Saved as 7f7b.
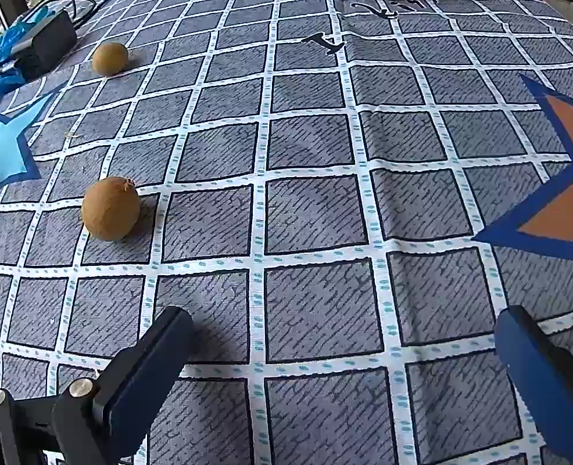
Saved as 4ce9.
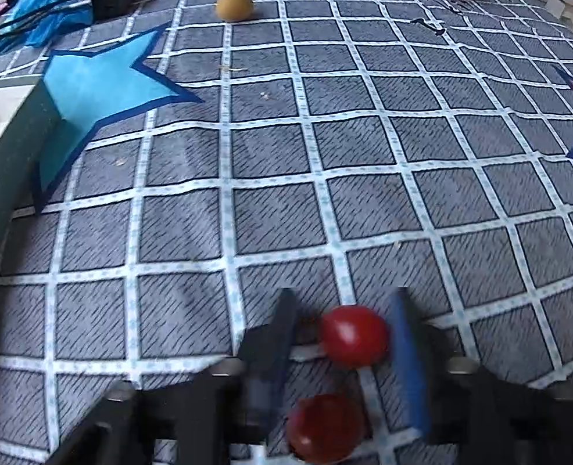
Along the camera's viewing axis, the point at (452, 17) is 25 centimeters out.
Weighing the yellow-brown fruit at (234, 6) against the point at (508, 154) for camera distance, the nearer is the point at (508, 154).
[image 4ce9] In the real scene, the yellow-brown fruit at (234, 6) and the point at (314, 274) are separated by 20 centimeters, point to point.
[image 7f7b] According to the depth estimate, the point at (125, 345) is 12 centimeters from the camera.
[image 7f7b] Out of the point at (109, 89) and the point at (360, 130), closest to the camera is the point at (360, 130).
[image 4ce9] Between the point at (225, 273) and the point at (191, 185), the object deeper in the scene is the point at (191, 185).
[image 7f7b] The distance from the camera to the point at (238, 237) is 13 centimeters.
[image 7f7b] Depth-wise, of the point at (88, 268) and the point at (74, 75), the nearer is the point at (88, 268).
